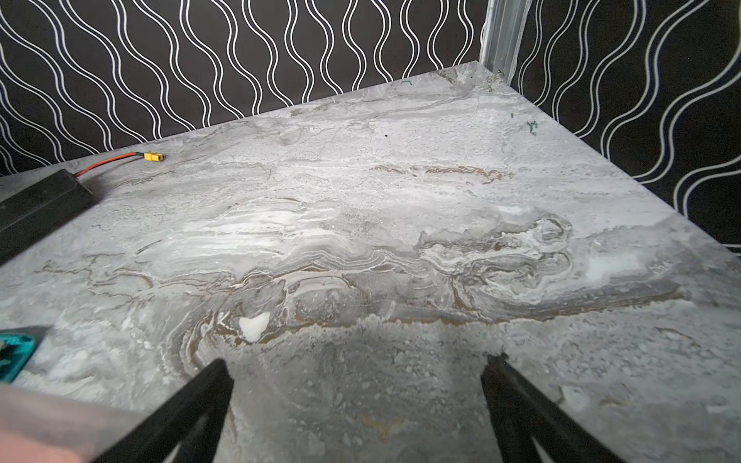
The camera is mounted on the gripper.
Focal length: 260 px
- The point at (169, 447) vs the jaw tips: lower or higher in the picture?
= lower
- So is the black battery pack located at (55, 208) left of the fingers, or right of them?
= left
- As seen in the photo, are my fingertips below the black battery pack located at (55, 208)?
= yes
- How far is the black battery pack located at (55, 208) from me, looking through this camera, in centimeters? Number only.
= 26.9
